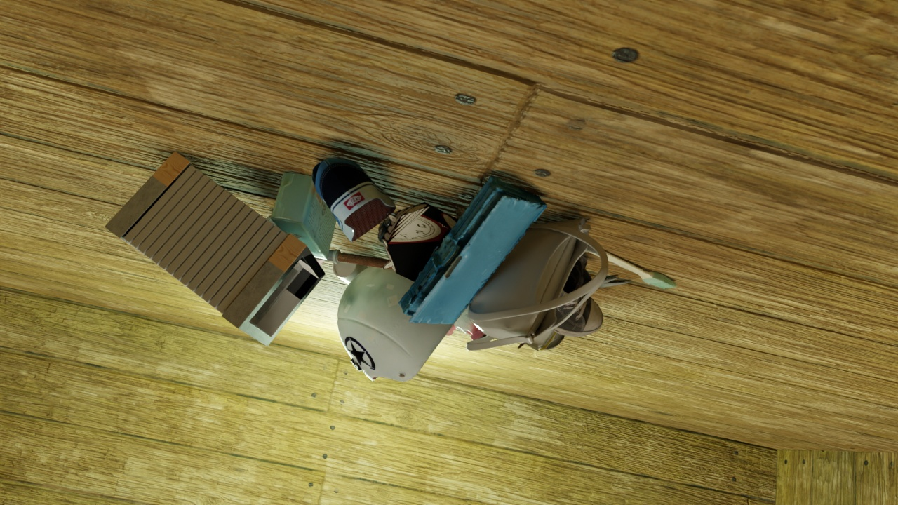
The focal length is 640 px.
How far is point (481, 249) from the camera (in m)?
0.825
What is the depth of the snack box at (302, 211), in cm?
98.4
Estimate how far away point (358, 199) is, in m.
0.846
